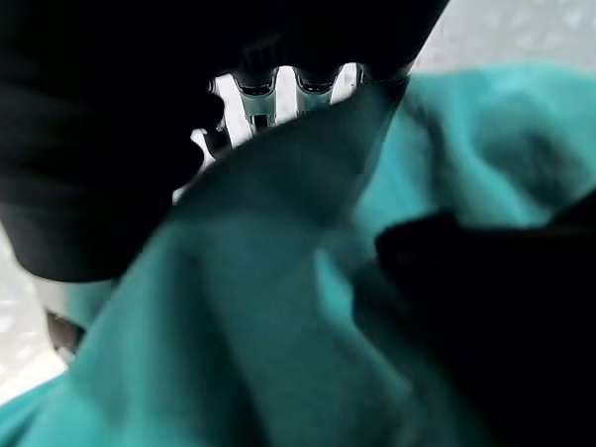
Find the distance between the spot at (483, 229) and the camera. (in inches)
3.1
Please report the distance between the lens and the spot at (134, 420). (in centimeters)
4.6
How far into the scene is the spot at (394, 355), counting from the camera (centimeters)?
5.9
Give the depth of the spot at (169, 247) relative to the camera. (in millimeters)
56
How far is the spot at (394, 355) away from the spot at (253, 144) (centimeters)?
5.3
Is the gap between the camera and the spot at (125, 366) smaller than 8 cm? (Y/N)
Y
